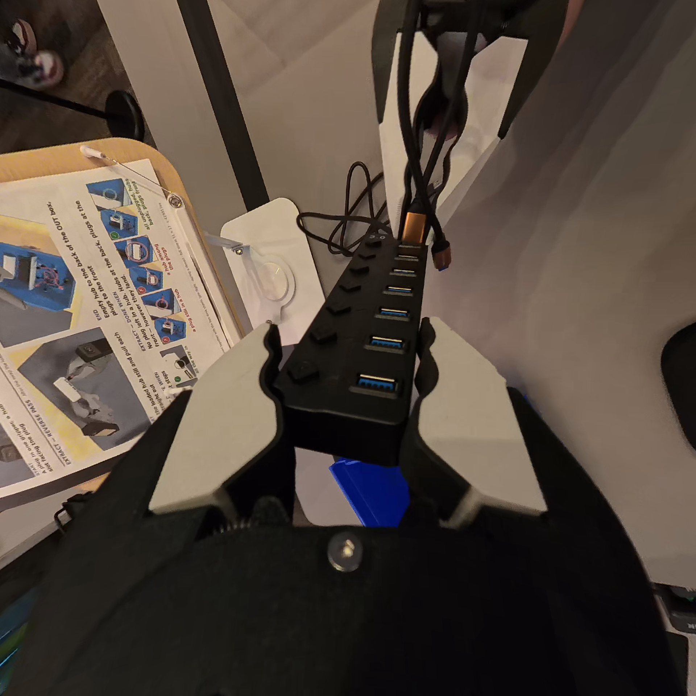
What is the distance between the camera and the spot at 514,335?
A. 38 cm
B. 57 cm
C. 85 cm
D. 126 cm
A.
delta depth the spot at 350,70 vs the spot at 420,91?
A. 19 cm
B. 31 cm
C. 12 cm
A.
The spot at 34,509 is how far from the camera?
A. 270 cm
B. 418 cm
A.
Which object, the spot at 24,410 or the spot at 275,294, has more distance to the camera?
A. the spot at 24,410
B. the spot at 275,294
B.
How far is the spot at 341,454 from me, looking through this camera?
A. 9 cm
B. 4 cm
A.
